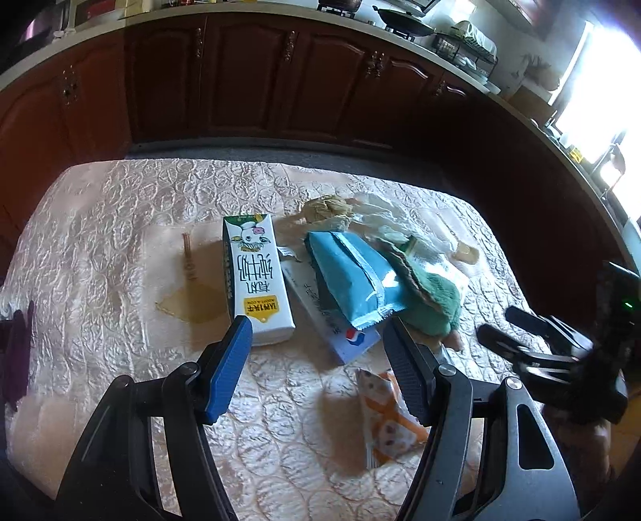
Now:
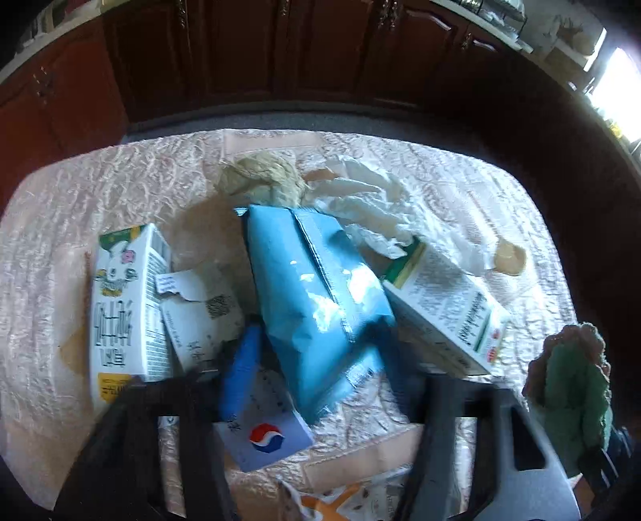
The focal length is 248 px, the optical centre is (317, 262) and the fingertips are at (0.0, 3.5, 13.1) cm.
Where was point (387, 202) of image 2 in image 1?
[393, 217]
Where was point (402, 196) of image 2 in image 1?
[402, 215]
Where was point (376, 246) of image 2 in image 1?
[392, 238]
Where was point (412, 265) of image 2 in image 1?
[411, 247]
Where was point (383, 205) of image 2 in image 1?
[392, 219]
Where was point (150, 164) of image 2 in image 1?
[232, 178]
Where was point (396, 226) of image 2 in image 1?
[401, 228]
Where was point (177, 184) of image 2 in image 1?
[260, 196]
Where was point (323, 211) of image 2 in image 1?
[359, 222]
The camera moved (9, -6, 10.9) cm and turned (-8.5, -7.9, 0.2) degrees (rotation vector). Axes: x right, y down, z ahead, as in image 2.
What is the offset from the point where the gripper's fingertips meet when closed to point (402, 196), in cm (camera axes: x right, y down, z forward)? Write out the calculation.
In image 1: (402, 215)
Lens distortion: small
With the camera's turn undone = (402, 215) rotated by (8.5, 7.9, -0.2) degrees = (447, 171)
Shift in x = 447 - 402 = 45 px
Pixels from centre = 447 - 317 = 130 px
Depth = (focal length * move right - pixels from centre * move ahead) / shift = (248 * 9 - 130 * 10.9) / 45 = (2232 - 1417) / 45 = 815 / 45 = 18.1 cm
Right of the camera ≈ 6.6 cm
Down from the camera ≈ -5.1 cm
Offset = (right, down, depth) - fingertips = (6.6, -5.1, 18.1) - (0.0, 3.5, 13.1) = (6.6, -8.6, 5.0) cm
Would the fingertips close on that exact spot? no
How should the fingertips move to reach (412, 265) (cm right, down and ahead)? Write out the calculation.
In image 1: (411, 247)
Lens distortion: small
With the camera's turn undone = (411, 247) rotated by (8.5, 7.9, -0.2) degrees = (455, 207)
Shift in y = 207 - 265 = -58 px
Pixels from centre = 207 - 262 = -55 px
Depth = (focal length * move down - pixels from centre * move ahead) / shift = (248 * (-6) - (-55) * 10.9) / (-58) = (-1488 - (-599.5)) / (-58) = -888.5 / (-58) = 15.3 cm
Right of the camera ≈ 6.2 cm
Down from the camera ≈ 0.2 cm
Offset = (right, down, depth) - fingertips = (6.2, 0.2, 15.3) - (0.0, 3.5, 13.1) = (6.2, -3.3, 2.2) cm
Would the fingertips close on that exact spot? no
